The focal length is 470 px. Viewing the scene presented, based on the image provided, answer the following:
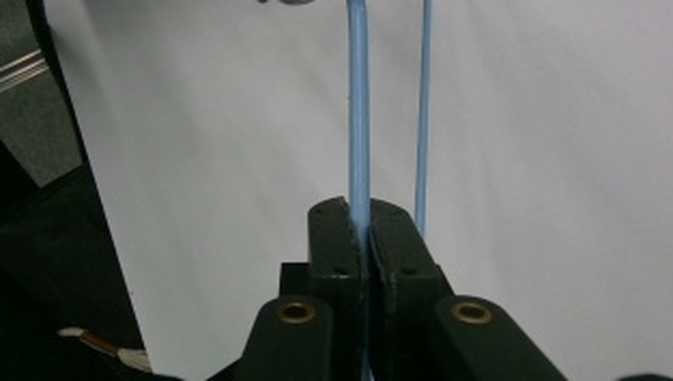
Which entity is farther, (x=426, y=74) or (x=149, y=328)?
(x=426, y=74)

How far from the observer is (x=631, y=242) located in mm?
222

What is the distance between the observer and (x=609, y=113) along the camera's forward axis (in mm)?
254

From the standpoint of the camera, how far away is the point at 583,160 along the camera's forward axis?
0.798ft

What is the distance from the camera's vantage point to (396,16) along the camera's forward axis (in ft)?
0.993

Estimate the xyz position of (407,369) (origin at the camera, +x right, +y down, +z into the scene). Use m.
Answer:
(0.012, 0.030, 0.078)

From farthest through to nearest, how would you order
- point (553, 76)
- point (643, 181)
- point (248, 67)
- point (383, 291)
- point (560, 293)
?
point (248, 67)
point (553, 76)
point (643, 181)
point (560, 293)
point (383, 291)

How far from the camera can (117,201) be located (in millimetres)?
261

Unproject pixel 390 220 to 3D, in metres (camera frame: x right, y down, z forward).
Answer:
(0.011, 0.007, 0.101)

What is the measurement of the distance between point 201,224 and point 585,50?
0.237 m

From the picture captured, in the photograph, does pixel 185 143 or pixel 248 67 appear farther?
pixel 248 67

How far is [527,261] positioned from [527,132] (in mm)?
73

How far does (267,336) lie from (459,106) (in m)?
0.226

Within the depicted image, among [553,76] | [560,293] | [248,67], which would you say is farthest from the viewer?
[248,67]

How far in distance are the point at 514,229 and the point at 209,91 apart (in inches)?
7.64

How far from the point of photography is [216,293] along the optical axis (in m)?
0.230

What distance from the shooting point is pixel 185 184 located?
0.857ft

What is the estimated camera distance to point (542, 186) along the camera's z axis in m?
0.239

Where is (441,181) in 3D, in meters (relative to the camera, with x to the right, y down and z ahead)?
(0.054, -0.004, 0.246)

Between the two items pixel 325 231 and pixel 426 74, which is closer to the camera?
pixel 325 231

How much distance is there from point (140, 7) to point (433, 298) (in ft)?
1.104

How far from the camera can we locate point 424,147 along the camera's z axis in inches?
10.10

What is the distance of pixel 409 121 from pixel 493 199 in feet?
0.207
